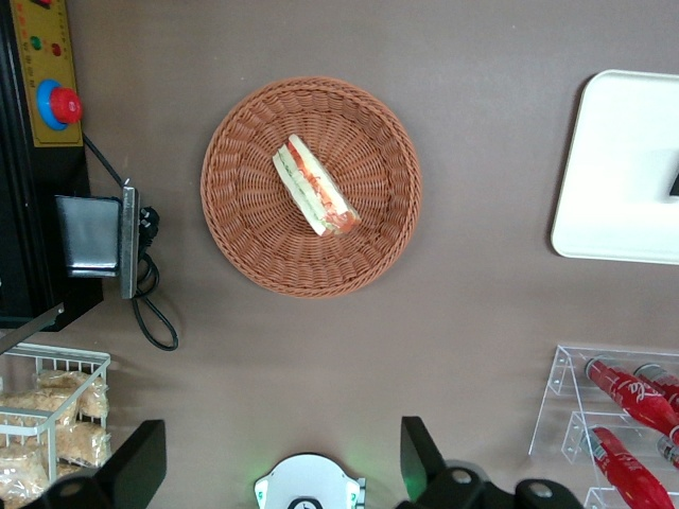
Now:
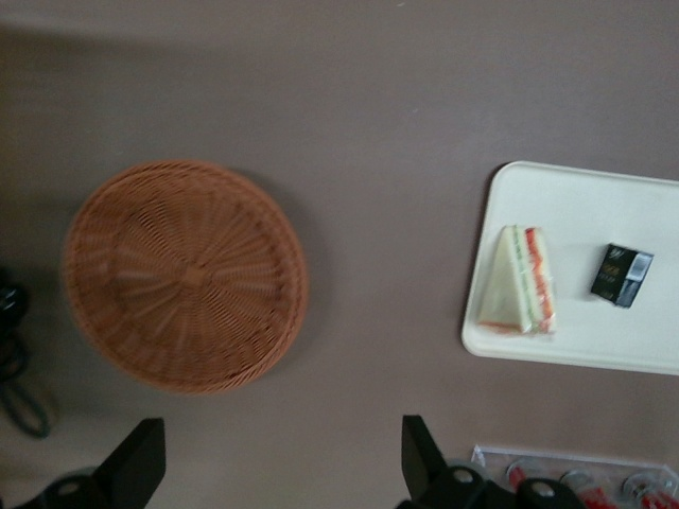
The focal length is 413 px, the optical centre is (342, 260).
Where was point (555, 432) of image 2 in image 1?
[632, 328]
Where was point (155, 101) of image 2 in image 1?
[275, 26]
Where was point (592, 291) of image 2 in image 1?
[671, 193]
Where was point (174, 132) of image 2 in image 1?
[292, 55]
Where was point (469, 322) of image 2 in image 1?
[558, 227]
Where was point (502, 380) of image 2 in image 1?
[586, 281]
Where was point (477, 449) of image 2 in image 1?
[561, 347]
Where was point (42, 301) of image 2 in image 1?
[171, 222]
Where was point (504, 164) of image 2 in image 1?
[595, 74]
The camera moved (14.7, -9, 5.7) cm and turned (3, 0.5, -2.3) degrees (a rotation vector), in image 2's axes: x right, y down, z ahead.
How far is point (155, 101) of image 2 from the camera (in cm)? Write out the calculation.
Match in image 1: (275, 26)
Lens distortion: small
With the camera's turn undone = (275, 26) rotated by (-3, -0.5, 2.3) degrees = (282, 51)
Parallax in x = 282 − 155 = 127 px
Pixels from centre = 282 − 342 = -60 px
Depth = (focal length × move right − pixels from centre × move ahead) ÷ parallax = (413 × 14.7 − (-60) × 5.7) ÷ 127 = (6071.1 − (-342)) ÷ 127 = 6413.1 ÷ 127 = 50.5 cm
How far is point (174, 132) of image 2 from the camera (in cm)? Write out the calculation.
Match in image 1: (292, 55)
Lens distortion: small
With the camera's turn undone = (292, 55) rotated by (-3, -0.5, 2.3) degrees = (297, 79)
Parallax in x = 297 − 174 = 123 px
Pixels from centre = 297 − 342 = -45 px
Depth = (focal length × move right − pixels from centre × move ahead) ÷ parallax = (413 × 14.7 − (-45) × 5.7) ÷ 123 = (6071.1 − (-256.5)) ÷ 123 = 6327.6 ÷ 123 = 51.4 cm
